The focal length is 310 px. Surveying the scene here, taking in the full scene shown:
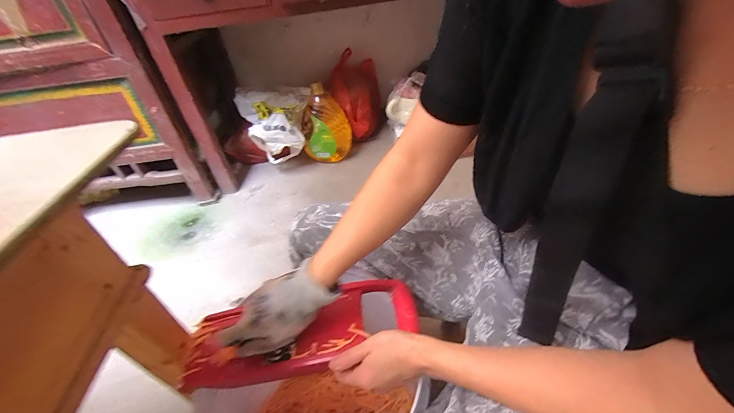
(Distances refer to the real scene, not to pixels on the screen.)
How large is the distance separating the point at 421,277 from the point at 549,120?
12.00 inches

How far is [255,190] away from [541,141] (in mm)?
1255

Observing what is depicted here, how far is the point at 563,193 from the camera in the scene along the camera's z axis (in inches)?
8.16

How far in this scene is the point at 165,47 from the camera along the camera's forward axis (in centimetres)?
95.1

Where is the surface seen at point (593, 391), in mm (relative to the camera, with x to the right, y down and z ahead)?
(173, 142, 239)

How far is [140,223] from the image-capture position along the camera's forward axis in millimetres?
1137

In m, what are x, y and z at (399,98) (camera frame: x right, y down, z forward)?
(0.126, -0.423, 1.220)

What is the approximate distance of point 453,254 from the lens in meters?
0.47

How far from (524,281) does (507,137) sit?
18.6cm

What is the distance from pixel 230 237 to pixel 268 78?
2.782 ft

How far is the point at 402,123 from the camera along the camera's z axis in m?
1.28

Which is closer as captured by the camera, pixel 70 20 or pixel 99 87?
pixel 70 20

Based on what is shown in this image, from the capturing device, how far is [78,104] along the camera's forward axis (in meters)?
1.01

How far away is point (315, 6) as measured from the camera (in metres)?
0.90

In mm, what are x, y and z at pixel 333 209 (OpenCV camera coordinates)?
(-55, 5, 505)

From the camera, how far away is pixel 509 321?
15.17 inches

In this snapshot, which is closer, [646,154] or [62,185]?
[646,154]

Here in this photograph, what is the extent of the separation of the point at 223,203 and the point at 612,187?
1316 millimetres

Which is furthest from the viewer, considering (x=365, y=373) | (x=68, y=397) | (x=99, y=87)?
(x=99, y=87)

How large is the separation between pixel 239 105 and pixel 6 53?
2.122ft

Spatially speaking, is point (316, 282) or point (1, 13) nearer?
point (316, 282)

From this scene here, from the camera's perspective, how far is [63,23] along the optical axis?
873 mm

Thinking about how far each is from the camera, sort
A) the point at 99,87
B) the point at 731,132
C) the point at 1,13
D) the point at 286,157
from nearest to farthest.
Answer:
the point at 731,132 → the point at 1,13 → the point at 99,87 → the point at 286,157
